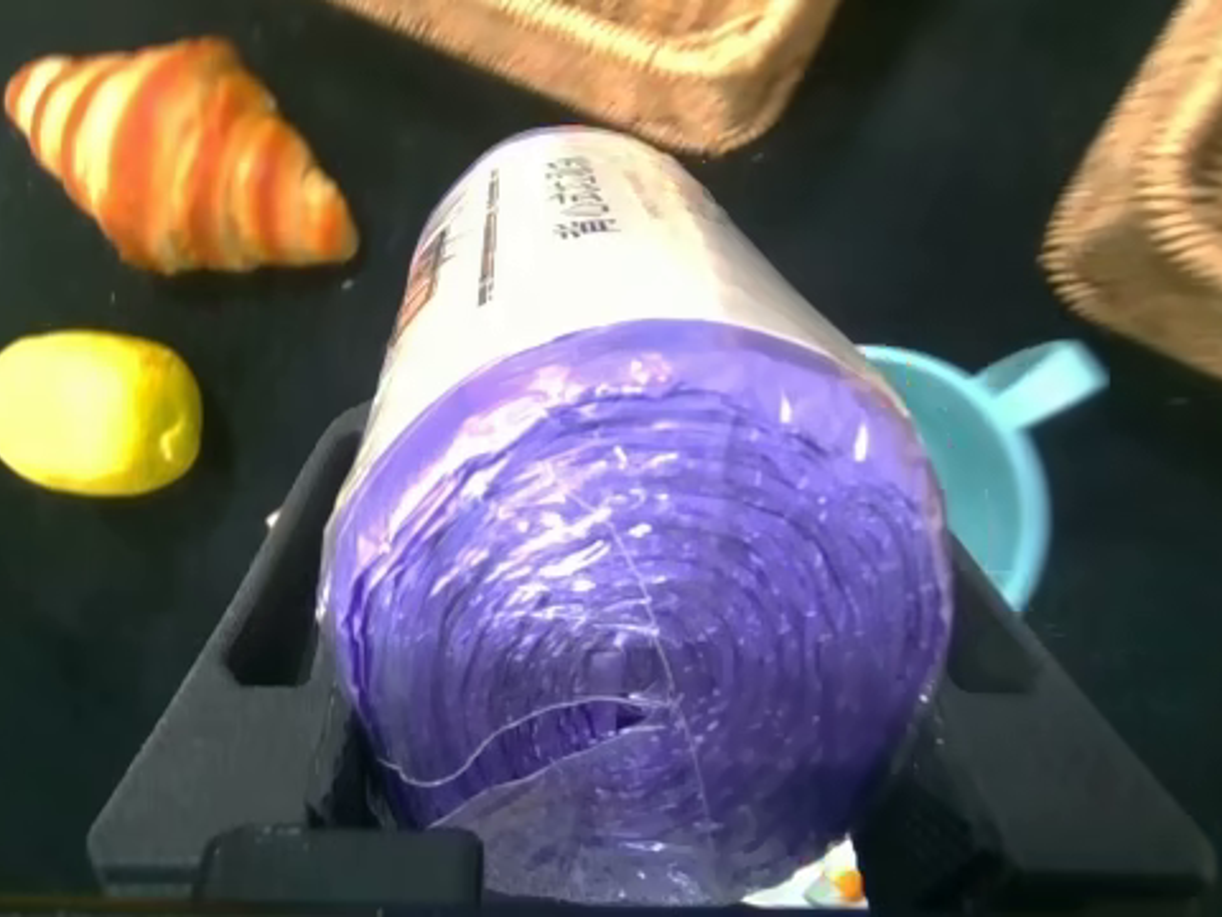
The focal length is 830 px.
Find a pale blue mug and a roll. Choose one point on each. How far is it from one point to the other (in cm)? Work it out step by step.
Pale blue mug: at (978, 411), depth ≈ 17.9 cm
Roll: at (637, 597), depth ≈ 7.5 cm
Gap across the image ≈ 9.1 cm
Depth gap = 17.9 - 7.5 = 10.4 cm
Straight-line distance = √(gap across the image² + depth gap²) = √(9.1² + 10.4²) = 13.8 cm
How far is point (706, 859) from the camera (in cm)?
8.8
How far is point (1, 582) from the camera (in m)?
0.36
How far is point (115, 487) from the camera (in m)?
0.30
